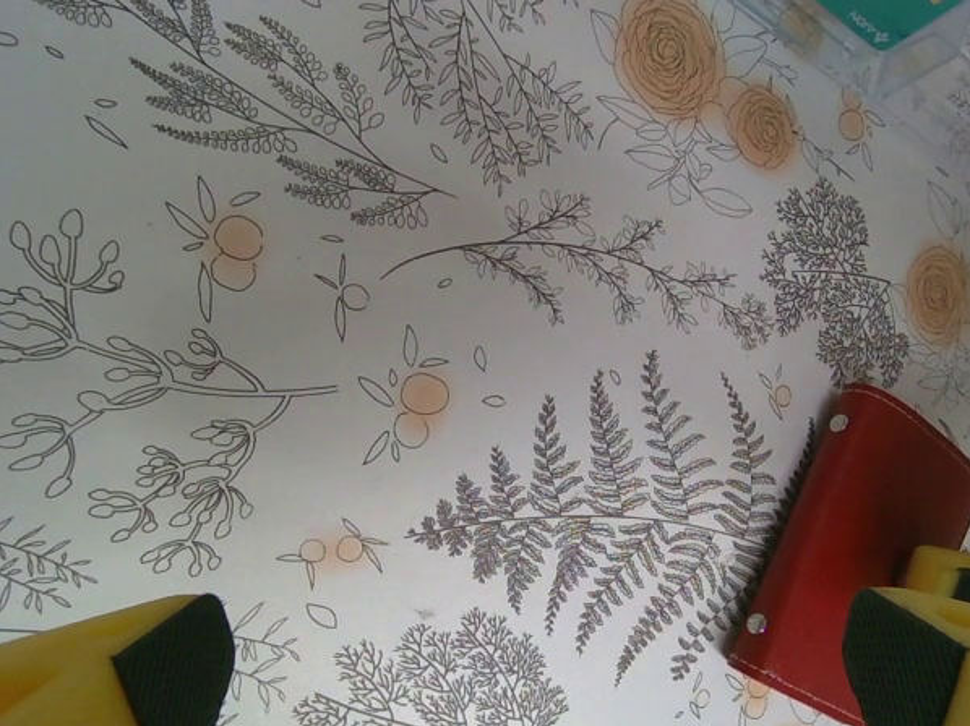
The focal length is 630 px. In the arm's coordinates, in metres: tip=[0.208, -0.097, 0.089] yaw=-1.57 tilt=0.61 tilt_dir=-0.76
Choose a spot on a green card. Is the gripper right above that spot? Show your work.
Green card: at (883, 28)
Spot straight below the gripper: (402, 518)
Gap right in the image: about 0.169 m
Gap up in the image: about 0.156 m
Image right, in the arm's axes = (cos(yaw), sin(yaw)) = (cos(-1.57), sin(-1.57)) = (0.001, -1.000)
Image up, in the arm's axes = (-sin(yaw), cos(yaw)) = (1.000, 0.001)
Move = gap right * image right + gap up * image up = 0.169 * (0.001, -1.000) + 0.156 * (1.000, 0.001) = (0.156, -0.169) m
Target = tip + move = (0.208, -0.097) + (0.156, -0.169) = (0.364, -0.266) m
Distance to move = sqrt(0.156^2 + (-0.169)^2) = 0.230 m
Lined up (within 0.02 m)? 0.230 >= 0.02, so no
